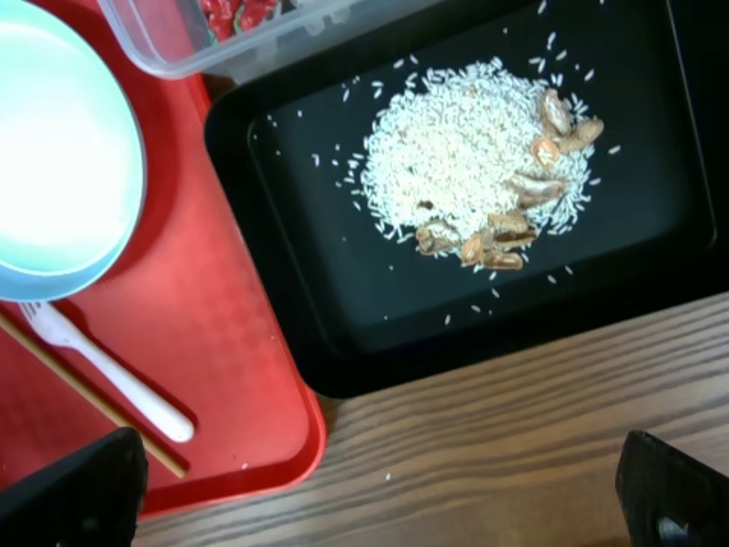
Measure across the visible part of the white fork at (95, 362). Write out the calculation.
Physical size: about 14.7 cm
Opposite edges: (24, 304), (188, 439)
Apparent size = sqrt((188 - 24)^2 + (439 - 304)^2) = 212 px
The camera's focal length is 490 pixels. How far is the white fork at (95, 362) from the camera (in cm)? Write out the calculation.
Distance = focal length * physical size / apparent size = 490 * 14.7 / 212 = 34.0 cm
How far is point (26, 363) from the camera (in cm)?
35.6
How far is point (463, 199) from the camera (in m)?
0.292
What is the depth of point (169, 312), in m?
0.334
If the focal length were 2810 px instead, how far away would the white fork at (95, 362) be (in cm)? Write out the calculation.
Distance = focal length * physical size / apparent size = 2810 * 14.7 / 212 = 194.8 cm
